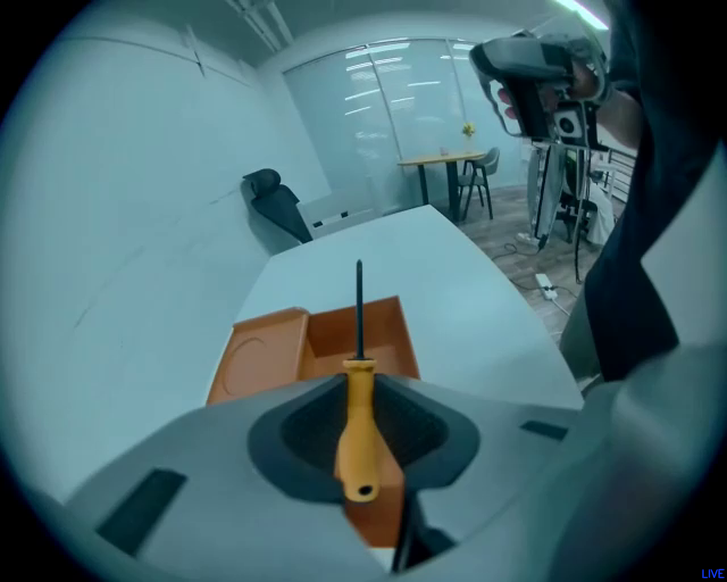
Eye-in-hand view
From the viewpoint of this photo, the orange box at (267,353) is 19 cm away.
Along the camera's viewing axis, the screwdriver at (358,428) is 9 cm out.
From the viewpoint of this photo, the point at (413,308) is 26 cm away.
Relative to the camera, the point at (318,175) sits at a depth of 206 cm.
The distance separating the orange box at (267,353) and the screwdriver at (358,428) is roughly 15 cm.
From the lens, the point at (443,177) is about 208 cm away.
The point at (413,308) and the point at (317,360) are 16 cm apart.
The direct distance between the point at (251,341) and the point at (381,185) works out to 264 cm.
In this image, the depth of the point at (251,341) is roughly 21 cm.
